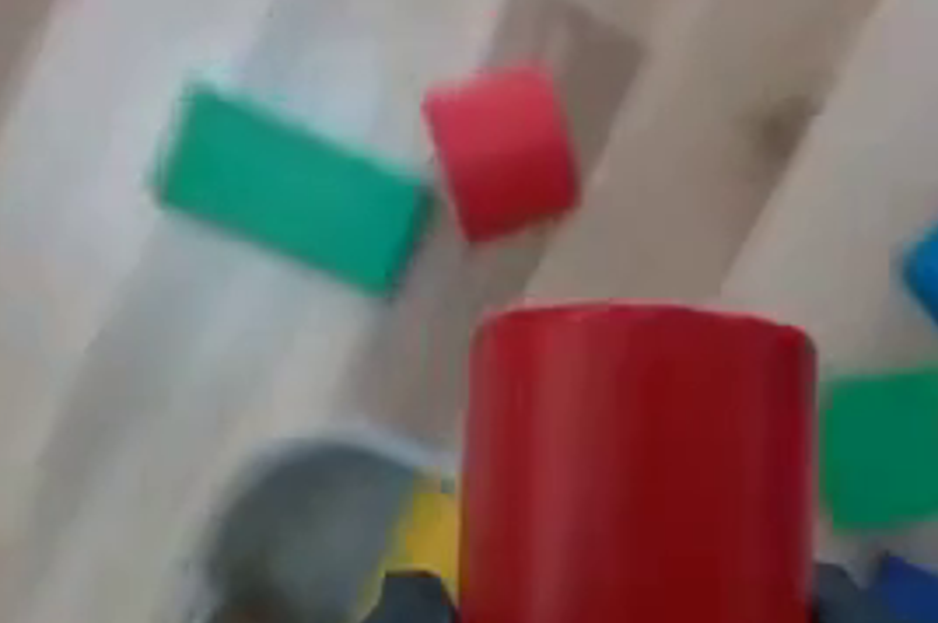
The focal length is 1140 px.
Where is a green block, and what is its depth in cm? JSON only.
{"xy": [253, 176], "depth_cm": 26.9}
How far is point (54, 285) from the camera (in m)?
0.276
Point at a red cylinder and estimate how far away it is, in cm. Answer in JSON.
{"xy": [631, 568], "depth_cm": 8.2}
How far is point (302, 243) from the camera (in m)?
0.270
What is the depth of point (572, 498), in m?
0.084
